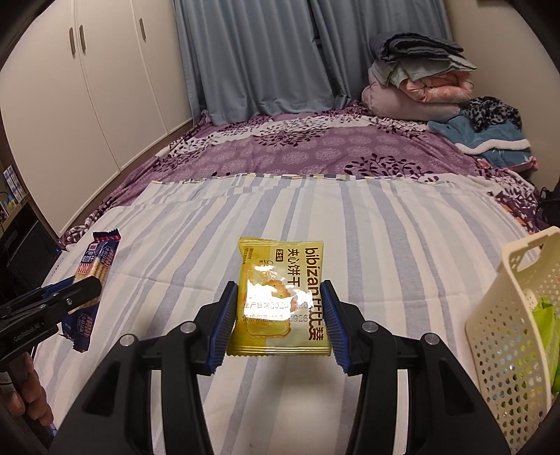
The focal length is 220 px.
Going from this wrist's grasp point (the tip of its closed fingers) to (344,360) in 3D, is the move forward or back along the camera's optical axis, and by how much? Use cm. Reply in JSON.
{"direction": "back", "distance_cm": 6.4}

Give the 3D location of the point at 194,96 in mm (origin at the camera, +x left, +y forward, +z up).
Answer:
(562, 1154, 892)

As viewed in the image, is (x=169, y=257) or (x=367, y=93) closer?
(x=169, y=257)

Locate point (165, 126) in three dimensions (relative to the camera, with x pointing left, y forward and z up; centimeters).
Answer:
(68.1, 105.5, 62.8)

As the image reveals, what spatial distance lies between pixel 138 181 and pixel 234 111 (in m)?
0.75

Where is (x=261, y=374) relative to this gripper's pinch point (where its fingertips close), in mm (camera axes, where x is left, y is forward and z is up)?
(18, 44, -101)

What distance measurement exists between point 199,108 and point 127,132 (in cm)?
60.5

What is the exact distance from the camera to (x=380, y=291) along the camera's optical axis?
0.22 metres

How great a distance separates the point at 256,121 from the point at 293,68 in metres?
0.42

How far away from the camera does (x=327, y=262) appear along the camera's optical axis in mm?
270

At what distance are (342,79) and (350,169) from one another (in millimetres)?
846

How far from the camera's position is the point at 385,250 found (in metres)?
0.27

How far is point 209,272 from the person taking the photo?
0.954 ft

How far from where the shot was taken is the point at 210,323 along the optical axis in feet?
0.26

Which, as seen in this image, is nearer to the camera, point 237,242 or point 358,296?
point 358,296

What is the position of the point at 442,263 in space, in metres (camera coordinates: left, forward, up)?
(-0.215, 0.223, -0.044)

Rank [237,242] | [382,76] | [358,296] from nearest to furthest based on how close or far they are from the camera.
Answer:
1. [358,296]
2. [237,242]
3. [382,76]

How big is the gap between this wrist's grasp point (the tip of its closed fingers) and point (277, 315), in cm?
2.5

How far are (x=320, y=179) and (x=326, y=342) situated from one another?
0.52 meters

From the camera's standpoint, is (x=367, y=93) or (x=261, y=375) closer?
(x=261, y=375)

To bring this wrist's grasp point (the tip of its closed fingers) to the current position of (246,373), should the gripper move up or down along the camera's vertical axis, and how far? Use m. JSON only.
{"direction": "down", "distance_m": 0.102}

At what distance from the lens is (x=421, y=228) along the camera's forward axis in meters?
0.28

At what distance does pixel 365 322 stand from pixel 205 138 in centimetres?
126.6

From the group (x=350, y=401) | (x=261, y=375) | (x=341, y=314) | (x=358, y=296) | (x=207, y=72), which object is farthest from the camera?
(x=207, y=72)

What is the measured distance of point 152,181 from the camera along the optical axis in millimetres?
751

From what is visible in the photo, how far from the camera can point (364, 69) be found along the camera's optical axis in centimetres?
101.8

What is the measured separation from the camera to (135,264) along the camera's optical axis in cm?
32.9
